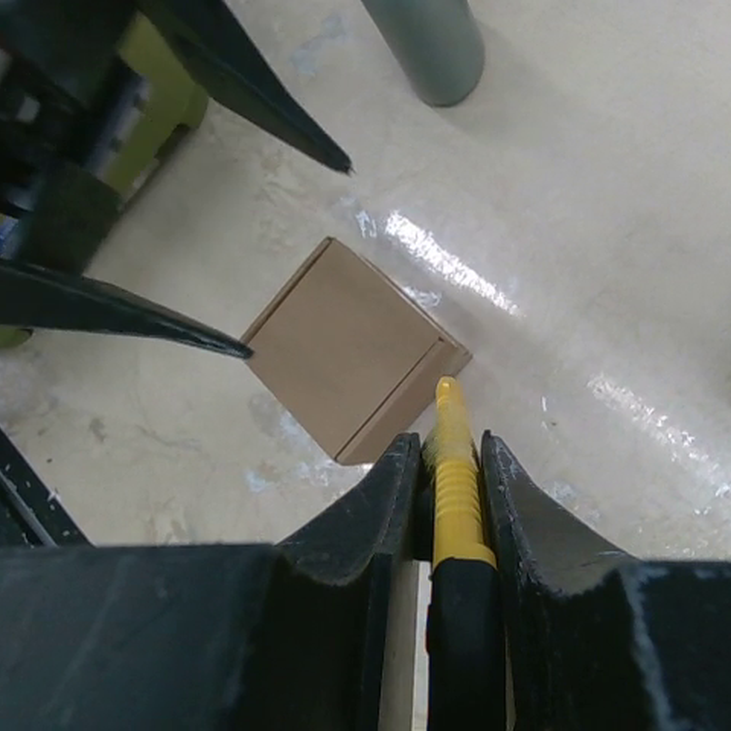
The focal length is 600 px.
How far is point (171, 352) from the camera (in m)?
0.491
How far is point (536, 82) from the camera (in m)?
0.431
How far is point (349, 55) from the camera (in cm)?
47.9
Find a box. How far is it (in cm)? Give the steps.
Pixel: (347, 357)
Endpoints: (278, 294), (415, 418)
Apparent span = sqrt((415 - 278)^2 + (418 - 294)^2) = 185 px
True span ≈ 12.2 cm
Distance = focal length * true span / apparent span = 600 * 12.2 / 185 = 39.6 cm
